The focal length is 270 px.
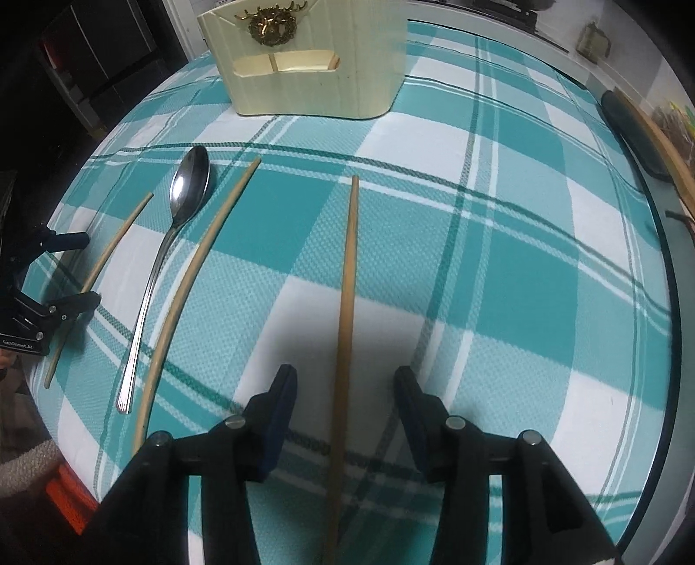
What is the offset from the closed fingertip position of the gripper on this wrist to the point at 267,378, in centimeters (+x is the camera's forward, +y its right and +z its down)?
(-0.3, -3.9, 0.3)

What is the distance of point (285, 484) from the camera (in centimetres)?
10.9

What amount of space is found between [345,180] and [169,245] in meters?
0.130

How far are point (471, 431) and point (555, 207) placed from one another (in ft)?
0.591

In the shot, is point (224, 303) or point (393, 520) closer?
point (393, 520)

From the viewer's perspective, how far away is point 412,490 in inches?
4.07

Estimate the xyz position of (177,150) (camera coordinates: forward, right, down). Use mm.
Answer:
(199, -166, -152)

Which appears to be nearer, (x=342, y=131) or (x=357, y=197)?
(x=357, y=197)

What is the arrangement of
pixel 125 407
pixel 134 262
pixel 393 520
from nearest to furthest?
pixel 393 520
pixel 125 407
pixel 134 262

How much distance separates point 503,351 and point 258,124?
25.4 cm

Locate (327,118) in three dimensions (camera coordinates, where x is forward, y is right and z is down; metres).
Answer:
(0.188, -0.013, -0.154)

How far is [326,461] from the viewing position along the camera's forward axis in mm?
112

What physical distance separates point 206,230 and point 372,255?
0.111 meters

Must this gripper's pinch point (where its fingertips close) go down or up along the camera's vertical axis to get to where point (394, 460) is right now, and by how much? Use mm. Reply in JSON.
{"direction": "down", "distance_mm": 40}

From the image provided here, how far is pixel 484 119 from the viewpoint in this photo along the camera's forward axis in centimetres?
17.9

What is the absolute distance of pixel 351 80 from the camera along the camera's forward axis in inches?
5.79

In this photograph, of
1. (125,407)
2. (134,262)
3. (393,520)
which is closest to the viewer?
(393,520)

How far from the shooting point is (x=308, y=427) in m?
0.118

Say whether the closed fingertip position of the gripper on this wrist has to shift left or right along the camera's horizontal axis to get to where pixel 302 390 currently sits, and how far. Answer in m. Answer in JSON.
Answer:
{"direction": "left", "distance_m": 0.021}

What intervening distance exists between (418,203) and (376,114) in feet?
0.324

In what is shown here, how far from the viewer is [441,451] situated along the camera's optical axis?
0.225ft

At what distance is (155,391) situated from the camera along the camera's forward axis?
12.7 centimetres

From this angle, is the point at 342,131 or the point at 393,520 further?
the point at 342,131

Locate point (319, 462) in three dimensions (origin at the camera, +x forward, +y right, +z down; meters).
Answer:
(0.112, -0.011, 0.078)

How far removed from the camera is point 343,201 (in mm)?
156

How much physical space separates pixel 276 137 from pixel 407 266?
15.1 cm

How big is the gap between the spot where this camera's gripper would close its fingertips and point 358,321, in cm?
2.7
